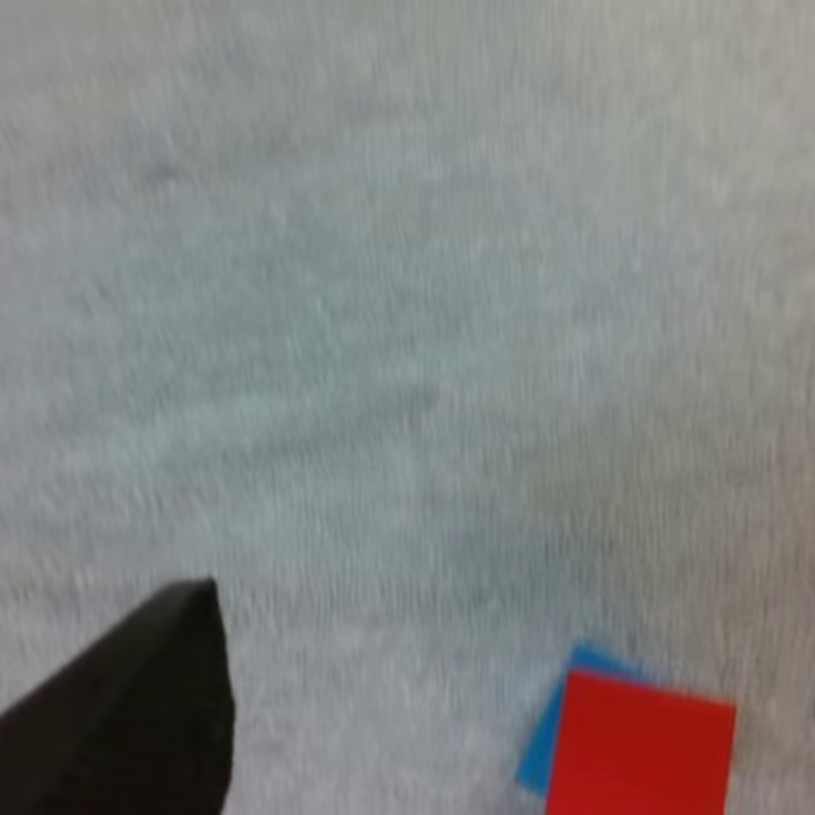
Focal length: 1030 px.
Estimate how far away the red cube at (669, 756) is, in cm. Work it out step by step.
Actual size ≈ 3.8 cm
Endpoints: (559, 742), (729, 765)
Size in the image = √((729 − 559)² + (765 − 742)²) = 172 px
Distance = focal length × actual size ÷ size in the image = 1030 × 3.8 ÷ 172 = 22.8 cm
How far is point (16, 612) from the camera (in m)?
0.331
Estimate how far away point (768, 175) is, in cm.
35.1
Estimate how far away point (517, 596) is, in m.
0.322
